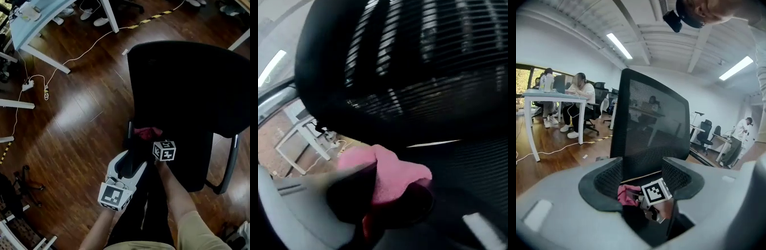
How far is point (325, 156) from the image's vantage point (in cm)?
112.8

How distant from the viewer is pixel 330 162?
112.0 cm

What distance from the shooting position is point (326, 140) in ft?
6.993

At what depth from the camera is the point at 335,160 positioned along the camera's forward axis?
3.644 ft

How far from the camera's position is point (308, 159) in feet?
5.511

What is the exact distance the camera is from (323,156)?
111.3 centimetres

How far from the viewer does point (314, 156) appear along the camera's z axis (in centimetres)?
164.0

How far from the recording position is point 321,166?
1.132 meters

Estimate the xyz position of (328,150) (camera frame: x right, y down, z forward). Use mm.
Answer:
(-1096, 519, 1516)

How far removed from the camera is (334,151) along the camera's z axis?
4.508 ft
